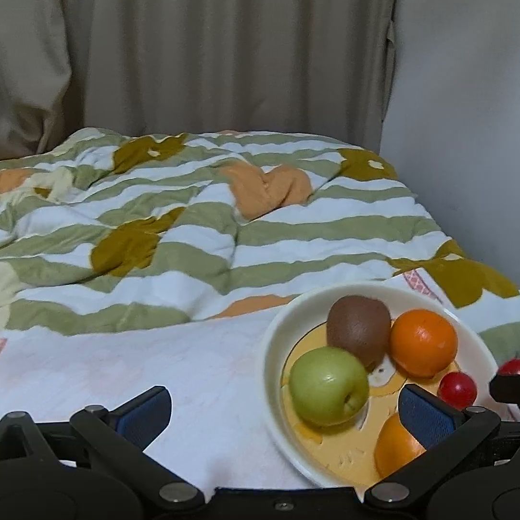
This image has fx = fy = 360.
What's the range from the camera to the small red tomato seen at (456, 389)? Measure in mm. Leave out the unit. 251
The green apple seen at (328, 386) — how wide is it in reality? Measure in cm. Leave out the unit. 5.3
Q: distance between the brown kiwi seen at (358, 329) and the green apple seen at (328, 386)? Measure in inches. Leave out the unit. 2.7
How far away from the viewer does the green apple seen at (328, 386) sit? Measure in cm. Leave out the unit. 21.9
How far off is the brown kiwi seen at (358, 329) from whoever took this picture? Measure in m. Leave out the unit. 0.271
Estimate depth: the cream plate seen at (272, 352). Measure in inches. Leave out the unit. 10.4
